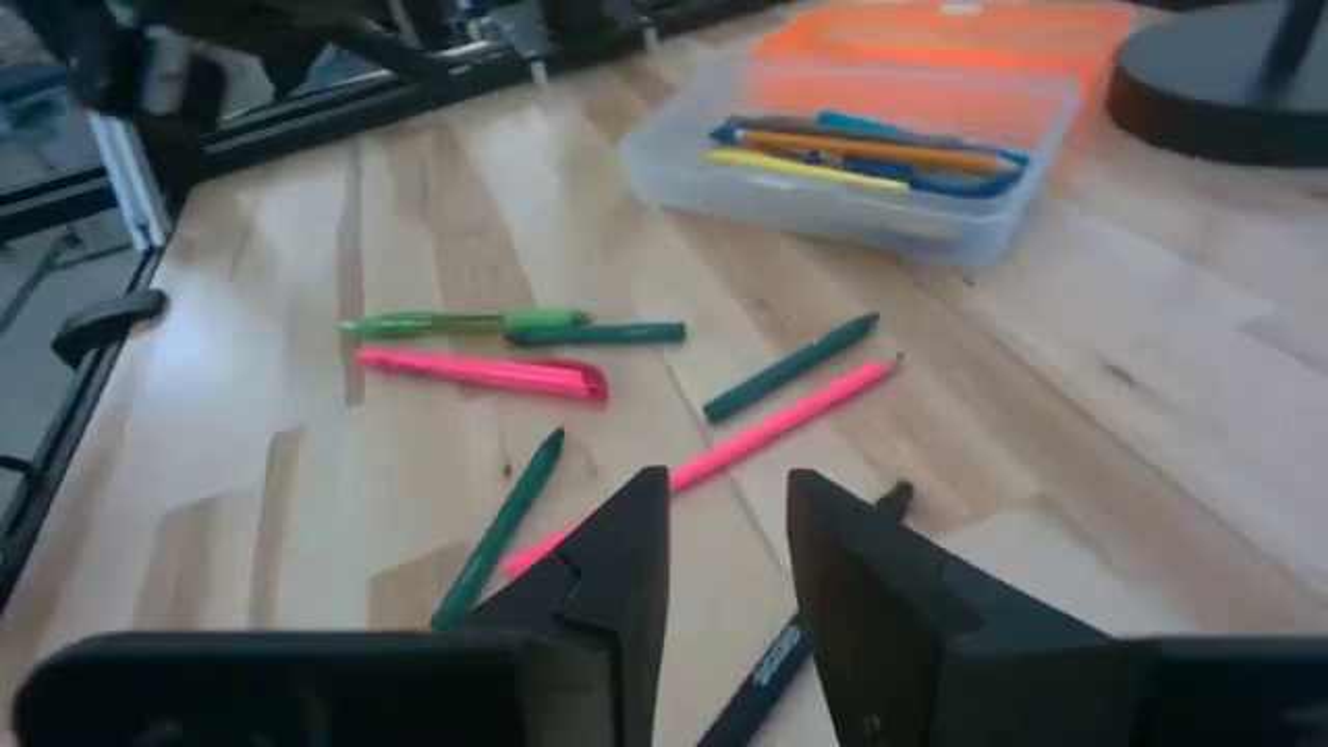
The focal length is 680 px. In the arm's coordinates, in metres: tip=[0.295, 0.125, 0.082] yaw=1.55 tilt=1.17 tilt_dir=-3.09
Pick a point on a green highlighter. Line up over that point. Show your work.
Green highlighter: pixel (407, 322)
Spot straight below the gripper: (767, 718)
Offset right in the picture ≈ -0.161 m
Offset up in the picture ≈ 0.198 m
Picture right, in the arm's axes = (cos(yaw), sin(yaw)) = (cos(1.55), sin(1.55)) = (0.021, 1.000)
Picture up, in the arm's axes = (-sin(yaw), cos(yaw)) = (-1.000, 0.021)
Move = offset right × picture right + offset up × picture up = -0.161 × (0.021, 1.000) + 0.198 × (-1.000, 0.021) = (-0.201, -0.157) m
Target = tip + move = (0.295, 0.125) + (-0.201, -0.157) = (0.094, -0.032) m
Length of the move = √((-0.201)² + (-0.157)²) = 0.255 m
Lined up already (within 0.02 m)? 0.255 ≥ 0.02, so no
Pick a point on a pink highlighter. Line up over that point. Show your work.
Pink highlighter: pixel (573, 380)
Spot straight below the gripper: (767, 718)
Offset right in the picture ≈ -0.067 m
Offset up in the picture ≈ 0.135 m
Picture right, in the arm's axes = (cos(yaw), sin(yaw)) = (cos(1.55), sin(1.55)) = (0.021, 1.000)
Picture up, in the arm's axes = (-sin(yaw), cos(yaw)) = (-1.000, 0.021)
Move = offset right × picture right + offset up × picture up = -0.067 × (0.021, 1.000) + 0.135 × (-1.000, 0.021) = (-0.136, -0.064) m
Target = tip + move = (0.295, 0.125) + (-0.136, -0.064) = (0.159, 0.061) m
Length of the move = √((-0.136)² + (-0.064)²) = 0.150 m
Lined up already (within 0.02 m)? 0.150 ≥ 0.02, so no
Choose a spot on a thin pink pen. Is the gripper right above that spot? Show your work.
Thin pink pen: pixel (868, 374)
Spot straight below the gripper: (767, 718)
Offset right in the picture ≈ 0.050 m
Offset up in the picture ≈ 0.124 m
Picture right, in the arm's axes = (cos(yaw), sin(yaw)) = (cos(1.55), sin(1.55)) = (0.021, 1.000)
Picture up, in the arm's axes = (-sin(yaw), cos(yaw)) = (-1.000, 0.021)
Move = offset right × picture right + offset up × picture up = 0.050 × (0.021, 1.000) + 0.124 × (-1.000, 0.021) = (-0.123, 0.053) m
Target = tip + move = (0.295, 0.125) + (-0.123, 0.053) = (0.172, 0.178) m
Length of the move = √((-0.123)² + 0.053²) = 0.134 m
Lined up (within 0.02 m)? 0.134 ≥ 0.02, so no
